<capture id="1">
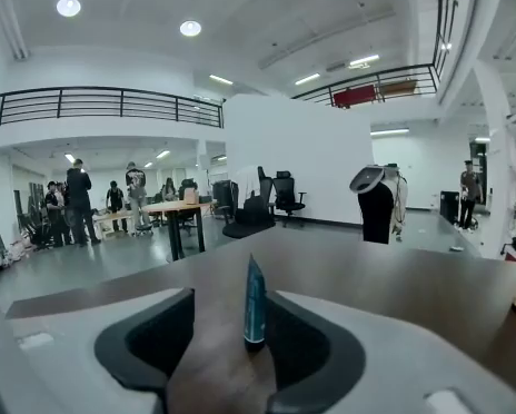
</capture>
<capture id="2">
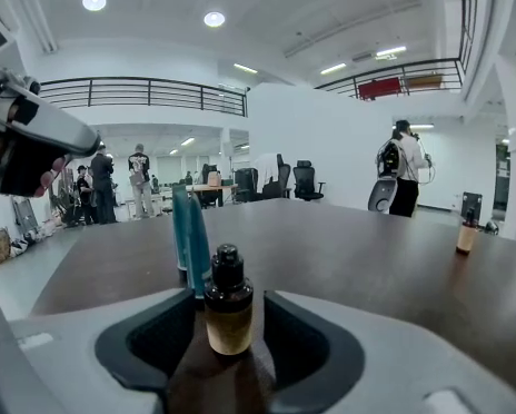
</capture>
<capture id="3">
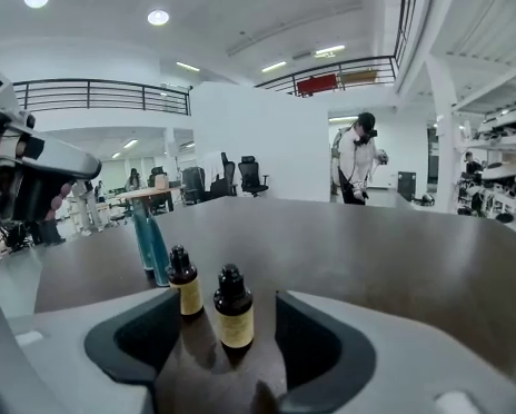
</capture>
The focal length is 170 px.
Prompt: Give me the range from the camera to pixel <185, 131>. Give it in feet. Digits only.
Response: 16.1

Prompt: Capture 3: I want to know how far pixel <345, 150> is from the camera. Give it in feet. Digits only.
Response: 5.8

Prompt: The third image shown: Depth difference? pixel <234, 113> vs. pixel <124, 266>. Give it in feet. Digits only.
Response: 12.0

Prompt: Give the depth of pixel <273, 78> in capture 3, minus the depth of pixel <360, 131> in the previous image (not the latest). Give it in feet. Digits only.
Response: 13.5

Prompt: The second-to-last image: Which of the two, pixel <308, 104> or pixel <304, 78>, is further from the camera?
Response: pixel <304, 78>

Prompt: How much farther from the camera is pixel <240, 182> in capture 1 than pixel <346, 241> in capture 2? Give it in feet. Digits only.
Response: 5.9

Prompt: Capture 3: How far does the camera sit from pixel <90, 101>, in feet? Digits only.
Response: 7.8

